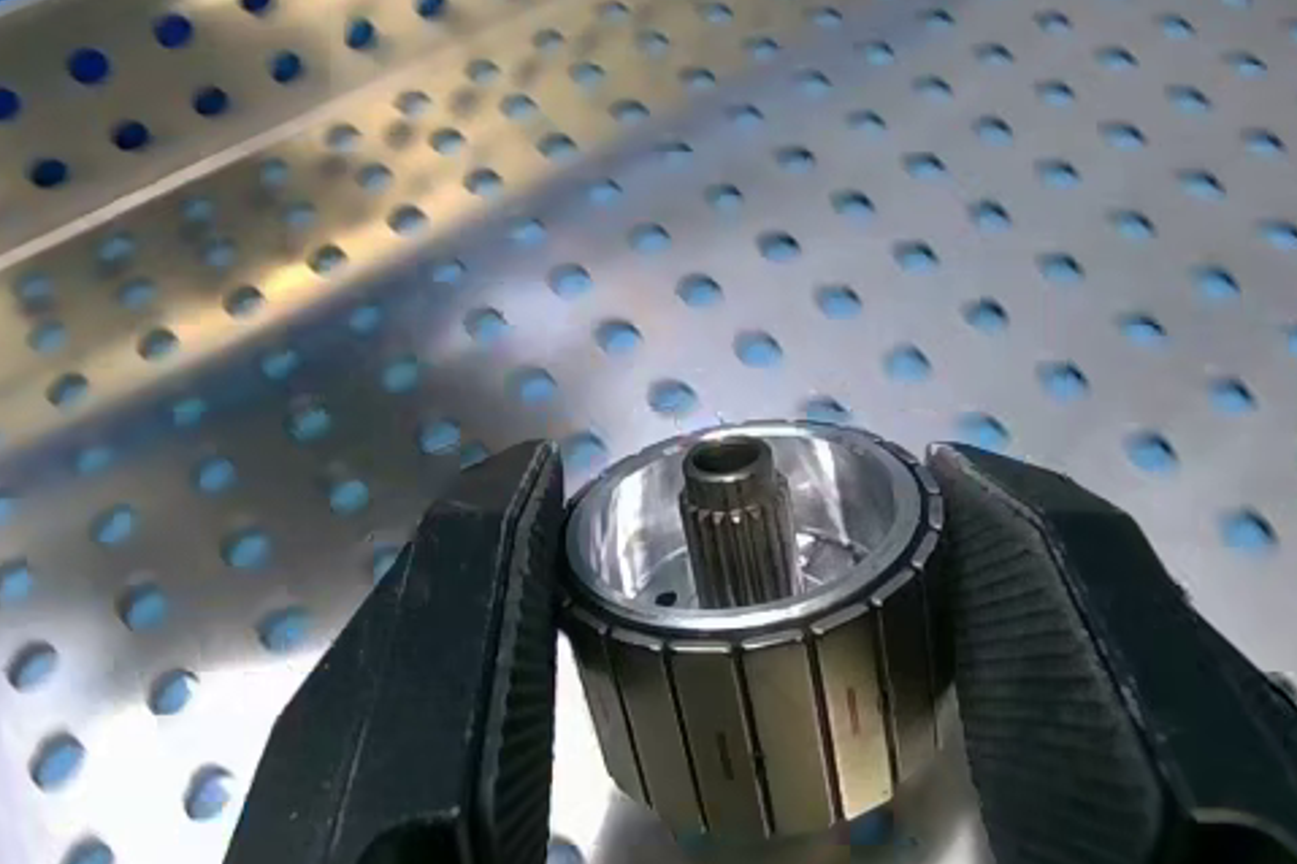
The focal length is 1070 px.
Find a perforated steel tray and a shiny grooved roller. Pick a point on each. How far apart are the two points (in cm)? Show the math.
Perforated steel tray: at (997, 82), depth ≈ 19.0 cm
Shiny grooved roller: at (751, 618), depth ≈ 8.2 cm
Difference across the image ≈ 9.1 cm
Depth difference = 19.0 - 8.2 = 10.8 cm
Distance = √(difference across the image² + depth difference²) = √(9.1² + 10.8²) = 14.1 cm
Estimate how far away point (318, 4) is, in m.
0.20
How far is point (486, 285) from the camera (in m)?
0.17
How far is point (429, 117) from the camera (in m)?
0.20
